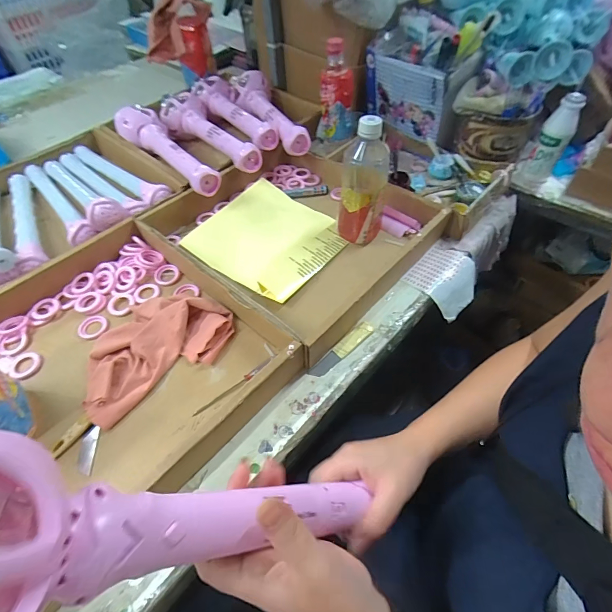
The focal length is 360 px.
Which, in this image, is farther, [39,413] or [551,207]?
[551,207]

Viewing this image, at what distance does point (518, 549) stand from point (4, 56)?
2429 millimetres

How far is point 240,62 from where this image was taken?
1052 mm

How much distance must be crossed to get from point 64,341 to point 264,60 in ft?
2.587

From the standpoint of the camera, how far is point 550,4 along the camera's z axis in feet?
1.998

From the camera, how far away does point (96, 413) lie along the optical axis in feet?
1.353

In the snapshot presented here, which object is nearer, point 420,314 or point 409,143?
point 420,314

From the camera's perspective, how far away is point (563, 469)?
233 mm

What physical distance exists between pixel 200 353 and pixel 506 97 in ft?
2.149

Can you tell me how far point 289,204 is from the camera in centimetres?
64.8

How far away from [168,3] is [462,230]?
2.616 ft

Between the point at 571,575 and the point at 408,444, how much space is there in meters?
0.155

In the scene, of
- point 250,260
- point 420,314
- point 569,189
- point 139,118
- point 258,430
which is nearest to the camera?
point 258,430

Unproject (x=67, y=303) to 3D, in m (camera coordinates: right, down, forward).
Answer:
(-0.350, -0.004, 0.526)

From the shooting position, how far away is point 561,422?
9.71 inches

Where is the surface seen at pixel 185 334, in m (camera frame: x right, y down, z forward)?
(-0.161, 0.038, 0.478)

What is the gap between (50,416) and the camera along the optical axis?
423mm

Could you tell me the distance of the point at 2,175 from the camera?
2.263 ft

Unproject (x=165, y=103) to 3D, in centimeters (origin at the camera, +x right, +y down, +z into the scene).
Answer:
(-31.3, -44.9, 79.9)

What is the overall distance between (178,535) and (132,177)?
0.658 metres

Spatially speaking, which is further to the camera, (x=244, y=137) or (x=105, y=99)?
(x=105, y=99)

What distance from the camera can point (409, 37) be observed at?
0.681 metres

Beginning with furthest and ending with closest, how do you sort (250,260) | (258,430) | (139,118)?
1. (139,118)
2. (250,260)
3. (258,430)
